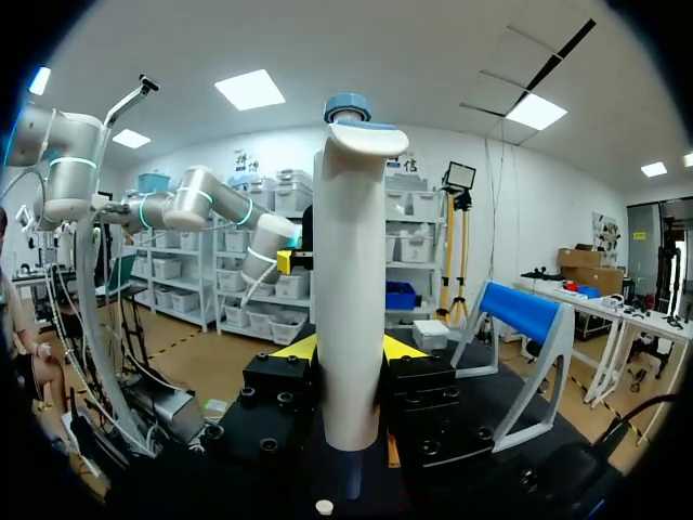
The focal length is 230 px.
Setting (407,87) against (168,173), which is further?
(168,173)

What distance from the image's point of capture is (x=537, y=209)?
92.91 inches

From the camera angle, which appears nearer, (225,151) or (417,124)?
(417,124)

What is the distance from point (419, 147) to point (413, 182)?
47.9cm

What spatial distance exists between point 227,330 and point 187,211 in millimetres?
2378

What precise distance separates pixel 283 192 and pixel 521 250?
9.710 ft

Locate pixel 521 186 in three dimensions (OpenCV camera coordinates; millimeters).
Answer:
(2309, -897, 2378)

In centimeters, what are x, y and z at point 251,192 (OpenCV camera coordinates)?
(-101.8, -62.0, 212.8)

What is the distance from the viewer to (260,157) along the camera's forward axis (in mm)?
2661

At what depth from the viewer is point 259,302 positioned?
98.57 inches

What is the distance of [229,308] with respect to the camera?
2.252 m

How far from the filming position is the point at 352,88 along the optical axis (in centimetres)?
183.4

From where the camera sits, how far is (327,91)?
6.215 feet

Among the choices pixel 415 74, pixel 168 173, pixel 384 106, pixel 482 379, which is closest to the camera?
pixel 482 379

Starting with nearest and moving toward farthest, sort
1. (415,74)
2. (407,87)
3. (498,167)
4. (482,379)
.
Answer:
1. (482,379)
2. (415,74)
3. (407,87)
4. (498,167)

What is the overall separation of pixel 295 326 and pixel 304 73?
2.336 metres

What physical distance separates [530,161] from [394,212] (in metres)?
2.403

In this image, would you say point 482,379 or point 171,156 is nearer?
point 482,379

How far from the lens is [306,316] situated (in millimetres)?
2266

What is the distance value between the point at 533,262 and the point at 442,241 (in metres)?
1.541

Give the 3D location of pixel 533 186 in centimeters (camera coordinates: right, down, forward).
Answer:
(255.8, -92.8, 235.8)

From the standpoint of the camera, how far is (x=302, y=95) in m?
1.960

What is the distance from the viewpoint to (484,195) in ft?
7.947
